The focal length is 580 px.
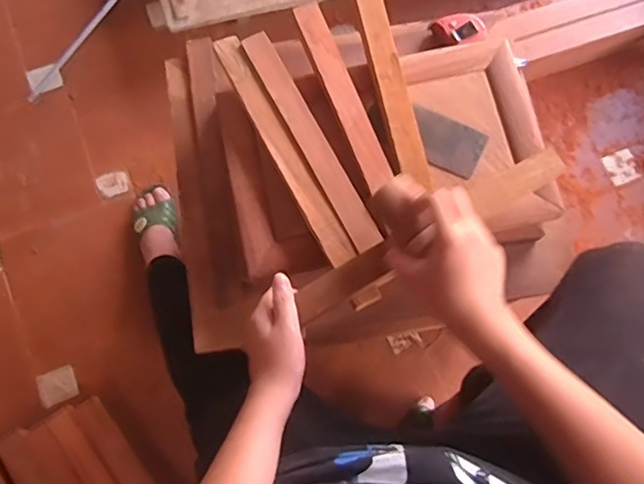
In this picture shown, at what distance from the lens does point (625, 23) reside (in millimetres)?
1266

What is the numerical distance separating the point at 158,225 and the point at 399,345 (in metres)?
0.543

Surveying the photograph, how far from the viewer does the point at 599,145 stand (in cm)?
130.5

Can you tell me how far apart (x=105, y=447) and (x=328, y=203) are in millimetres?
745

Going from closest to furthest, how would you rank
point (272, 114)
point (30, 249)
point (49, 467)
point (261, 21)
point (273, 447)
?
1. point (273, 447)
2. point (272, 114)
3. point (49, 467)
4. point (30, 249)
5. point (261, 21)

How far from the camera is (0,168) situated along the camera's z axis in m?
1.266

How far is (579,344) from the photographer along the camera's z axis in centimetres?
60.1

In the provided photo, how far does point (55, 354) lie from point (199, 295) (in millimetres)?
630

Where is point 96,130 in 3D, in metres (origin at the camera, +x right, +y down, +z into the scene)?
(-0.500, -0.247, 1.290)

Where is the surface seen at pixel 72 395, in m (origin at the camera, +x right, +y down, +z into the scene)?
(-0.489, 0.300, 1.141)

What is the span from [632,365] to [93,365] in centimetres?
96.2

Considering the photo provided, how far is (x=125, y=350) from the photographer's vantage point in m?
1.164

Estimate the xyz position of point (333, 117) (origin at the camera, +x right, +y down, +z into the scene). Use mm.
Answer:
(13, -144, 672)

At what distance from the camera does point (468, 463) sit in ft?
1.531

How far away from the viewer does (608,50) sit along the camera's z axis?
51.46 inches

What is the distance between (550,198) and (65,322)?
95.6cm

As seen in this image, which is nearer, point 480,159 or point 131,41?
point 480,159

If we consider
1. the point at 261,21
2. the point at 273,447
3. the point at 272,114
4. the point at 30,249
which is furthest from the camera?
the point at 261,21

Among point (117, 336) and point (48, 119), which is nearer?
point (117, 336)

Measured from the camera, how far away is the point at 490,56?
2.401ft

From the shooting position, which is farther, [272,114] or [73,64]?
[73,64]

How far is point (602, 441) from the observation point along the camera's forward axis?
18.34 inches

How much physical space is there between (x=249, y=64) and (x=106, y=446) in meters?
0.786
